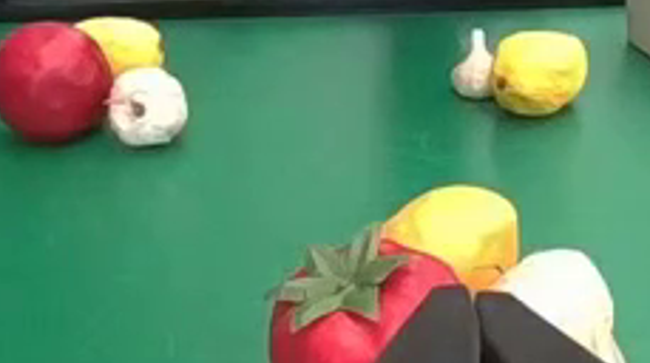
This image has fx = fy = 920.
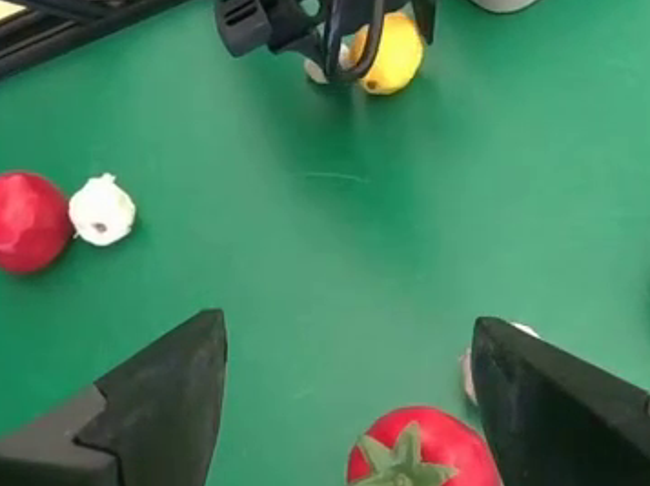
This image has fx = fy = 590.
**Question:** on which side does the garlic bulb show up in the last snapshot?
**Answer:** left

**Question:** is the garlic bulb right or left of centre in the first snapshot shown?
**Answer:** left

